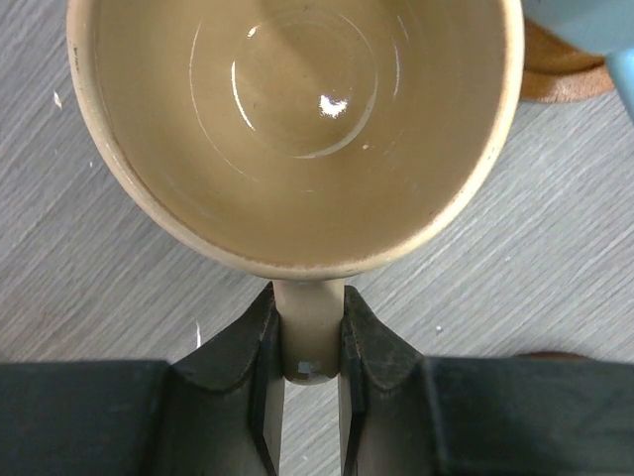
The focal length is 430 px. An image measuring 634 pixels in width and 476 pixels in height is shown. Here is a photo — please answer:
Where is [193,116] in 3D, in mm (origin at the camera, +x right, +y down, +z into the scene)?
(-34, -33, 117)

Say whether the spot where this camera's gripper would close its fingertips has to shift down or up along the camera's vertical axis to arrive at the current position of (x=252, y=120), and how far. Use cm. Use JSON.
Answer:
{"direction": "up", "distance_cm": 5.6}

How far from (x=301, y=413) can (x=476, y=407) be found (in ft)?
0.644

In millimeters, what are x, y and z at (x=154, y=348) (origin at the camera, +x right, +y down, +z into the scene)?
(-78, 53, 203)

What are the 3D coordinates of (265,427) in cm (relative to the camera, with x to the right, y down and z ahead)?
(-1.0, 3.7, 8.3)

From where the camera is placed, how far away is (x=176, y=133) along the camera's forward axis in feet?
0.354

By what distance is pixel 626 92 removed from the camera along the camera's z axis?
0.417 feet

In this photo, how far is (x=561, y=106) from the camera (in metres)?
0.176

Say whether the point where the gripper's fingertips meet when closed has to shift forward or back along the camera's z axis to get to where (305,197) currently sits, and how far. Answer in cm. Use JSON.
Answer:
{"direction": "back", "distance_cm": 2.7}

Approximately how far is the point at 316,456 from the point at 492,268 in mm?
129

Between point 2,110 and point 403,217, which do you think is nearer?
point 403,217

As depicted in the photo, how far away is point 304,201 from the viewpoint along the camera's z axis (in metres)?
0.121

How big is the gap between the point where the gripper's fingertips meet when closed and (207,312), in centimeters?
7.1

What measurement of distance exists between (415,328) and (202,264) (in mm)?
103

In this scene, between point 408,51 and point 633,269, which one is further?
point 633,269

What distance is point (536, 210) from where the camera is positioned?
186 millimetres

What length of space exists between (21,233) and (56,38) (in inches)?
3.35

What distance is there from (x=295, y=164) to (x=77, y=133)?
10.5cm

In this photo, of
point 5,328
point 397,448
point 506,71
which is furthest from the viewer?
point 5,328

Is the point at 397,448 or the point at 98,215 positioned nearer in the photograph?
the point at 397,448

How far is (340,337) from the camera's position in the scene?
114mm

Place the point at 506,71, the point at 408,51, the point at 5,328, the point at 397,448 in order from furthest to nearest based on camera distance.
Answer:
the point at 5,328, the point at 408,51, the point at 506,71, the point at 397,448

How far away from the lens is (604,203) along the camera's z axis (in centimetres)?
18.6

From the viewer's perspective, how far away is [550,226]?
0.188 metres

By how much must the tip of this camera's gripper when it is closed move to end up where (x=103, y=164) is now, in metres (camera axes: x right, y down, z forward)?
(-0.089, -0.050, 0.033)

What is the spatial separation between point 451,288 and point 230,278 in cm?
10.1

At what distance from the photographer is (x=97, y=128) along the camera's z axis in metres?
0.080
